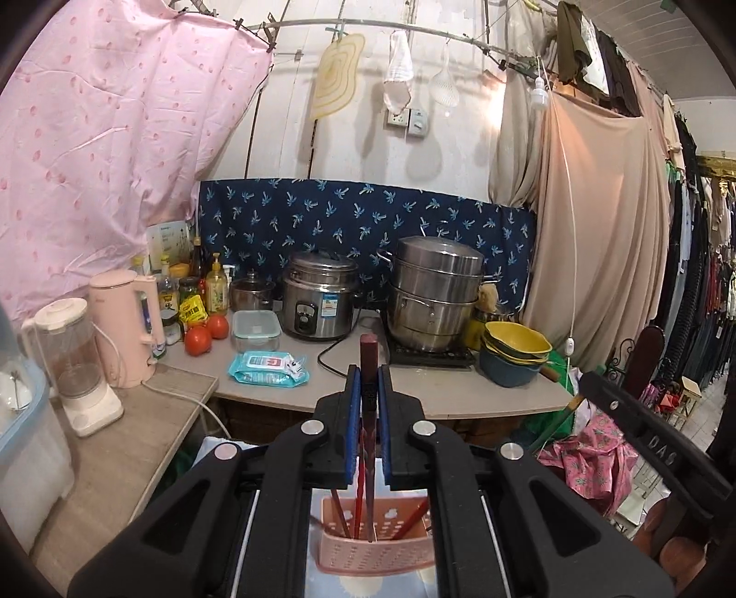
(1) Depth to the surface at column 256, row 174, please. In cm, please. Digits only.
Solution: 107
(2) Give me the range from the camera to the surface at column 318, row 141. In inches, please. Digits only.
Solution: 41
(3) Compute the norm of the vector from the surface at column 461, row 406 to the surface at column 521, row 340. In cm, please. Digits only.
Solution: 36
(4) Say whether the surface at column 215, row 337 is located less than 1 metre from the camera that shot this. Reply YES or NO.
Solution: YES
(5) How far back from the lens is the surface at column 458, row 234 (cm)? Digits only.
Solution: 109
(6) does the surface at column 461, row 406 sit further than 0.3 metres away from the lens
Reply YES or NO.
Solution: YES
